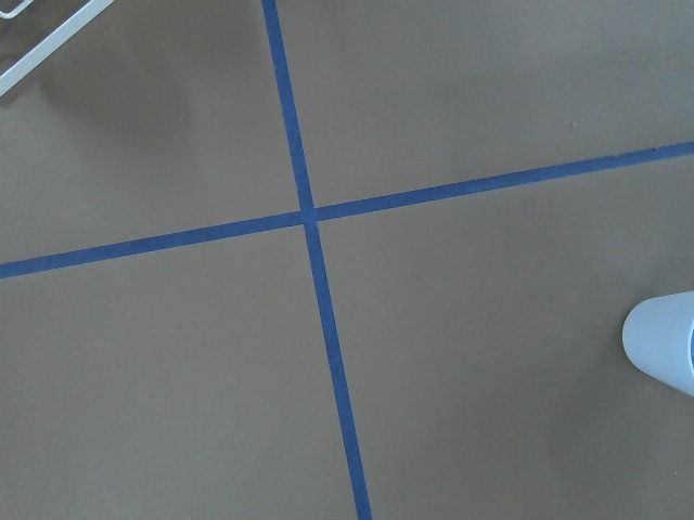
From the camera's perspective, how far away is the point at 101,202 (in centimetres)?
35.6

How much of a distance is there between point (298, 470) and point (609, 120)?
0.345 meters

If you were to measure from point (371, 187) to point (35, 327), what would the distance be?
10.06 inches

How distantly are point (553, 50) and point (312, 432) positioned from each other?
33.4 cm

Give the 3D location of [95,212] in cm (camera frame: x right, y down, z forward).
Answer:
(-17.7, -3.5, 35.5)

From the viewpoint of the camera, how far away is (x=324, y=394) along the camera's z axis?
360 millimetres

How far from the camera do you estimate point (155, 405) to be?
35.3 cm

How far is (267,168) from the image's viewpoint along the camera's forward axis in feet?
1.192

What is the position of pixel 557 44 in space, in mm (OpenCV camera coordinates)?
(158, -165, 379)

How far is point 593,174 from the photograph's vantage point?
0.377 meters

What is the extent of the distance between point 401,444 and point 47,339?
0.852 feet

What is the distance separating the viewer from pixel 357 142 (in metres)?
0.368

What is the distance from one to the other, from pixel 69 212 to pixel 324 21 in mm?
229

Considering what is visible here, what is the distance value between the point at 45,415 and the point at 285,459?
17.0cm

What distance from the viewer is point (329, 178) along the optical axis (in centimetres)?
36.6

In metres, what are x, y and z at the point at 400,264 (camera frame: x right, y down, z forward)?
(0.039, 0.001, 0.366)

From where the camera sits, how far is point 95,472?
0.349 m

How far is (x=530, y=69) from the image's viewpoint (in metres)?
0.377
